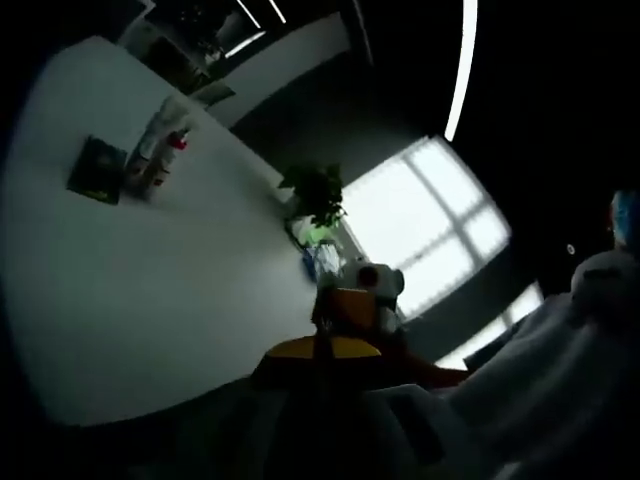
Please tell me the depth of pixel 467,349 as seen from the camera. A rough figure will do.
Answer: Approx. 1.9 m
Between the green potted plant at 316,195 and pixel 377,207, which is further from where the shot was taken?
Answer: Pixel 377,207
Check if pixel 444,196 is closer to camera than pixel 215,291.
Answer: No
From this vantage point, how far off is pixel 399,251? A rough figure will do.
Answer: Approx. 2.4 m
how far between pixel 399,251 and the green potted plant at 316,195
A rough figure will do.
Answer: Approx. 1.6 m
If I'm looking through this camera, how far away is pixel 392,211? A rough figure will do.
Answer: Approx. 2.4 m
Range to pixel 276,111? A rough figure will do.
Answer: Approx. 3.0 m
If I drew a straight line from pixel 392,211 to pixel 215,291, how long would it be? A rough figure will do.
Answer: Approx. 2.4 m
